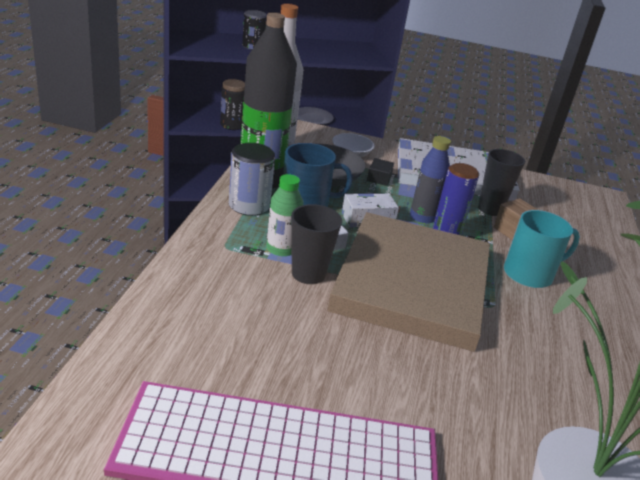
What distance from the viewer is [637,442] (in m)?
0.843

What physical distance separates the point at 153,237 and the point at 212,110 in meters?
0.557

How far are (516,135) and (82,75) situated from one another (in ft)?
7.824

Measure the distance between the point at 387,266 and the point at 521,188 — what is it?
0.503m

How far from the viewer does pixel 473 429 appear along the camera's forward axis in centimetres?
82.6

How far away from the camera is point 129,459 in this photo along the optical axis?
70.7 centimetres

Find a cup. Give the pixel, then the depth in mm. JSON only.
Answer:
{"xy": [499, 179], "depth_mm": 1233}

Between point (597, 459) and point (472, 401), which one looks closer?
point (597, 459)

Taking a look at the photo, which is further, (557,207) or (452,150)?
(452,150)

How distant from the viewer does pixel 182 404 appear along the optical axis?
2.553 feet

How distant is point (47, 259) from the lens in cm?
236.7

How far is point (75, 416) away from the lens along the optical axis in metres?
0.765

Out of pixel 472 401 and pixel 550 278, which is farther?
pixel 550 278

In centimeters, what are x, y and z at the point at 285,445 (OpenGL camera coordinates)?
(-3.9, -23.1, -75.0)

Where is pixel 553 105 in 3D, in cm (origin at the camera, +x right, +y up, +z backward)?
(102.3, 58.9, -292.0)

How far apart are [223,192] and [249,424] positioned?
0.558 meters

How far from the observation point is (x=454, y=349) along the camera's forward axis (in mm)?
946

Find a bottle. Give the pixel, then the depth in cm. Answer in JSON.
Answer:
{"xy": [431, 181], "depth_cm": 118.0}

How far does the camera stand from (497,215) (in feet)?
4.037
